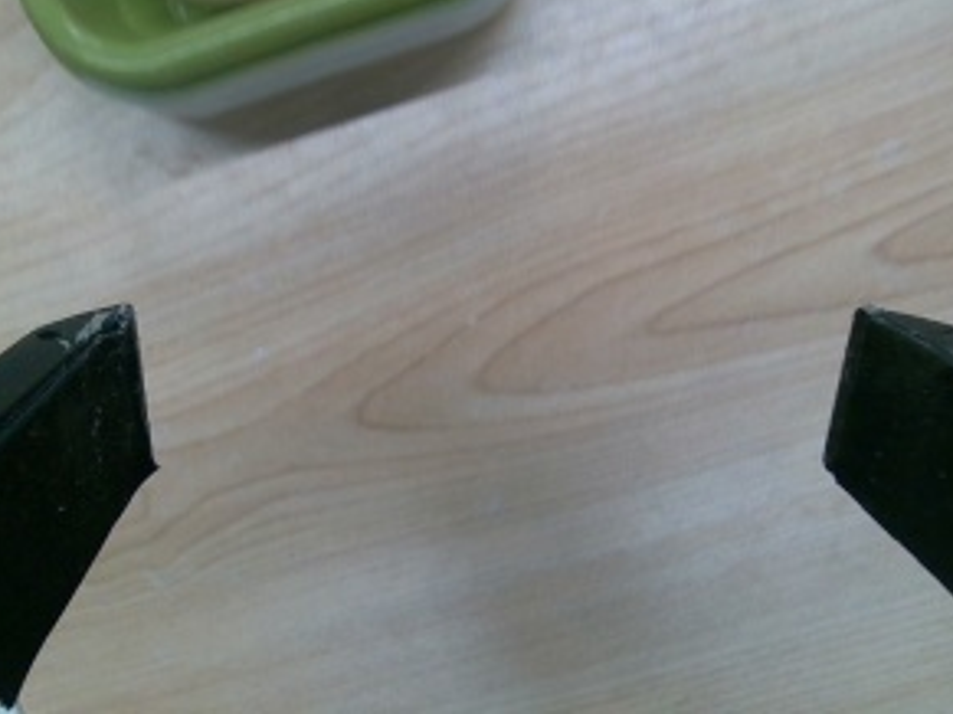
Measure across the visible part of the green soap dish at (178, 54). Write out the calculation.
True span ~ 8.2 cm
Edge pixels: (34, 22), (479, 22)
Apparent span = 479 - 34 = 445 px
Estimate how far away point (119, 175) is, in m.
0.157
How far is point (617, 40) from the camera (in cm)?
14.9
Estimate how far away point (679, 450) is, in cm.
15.6
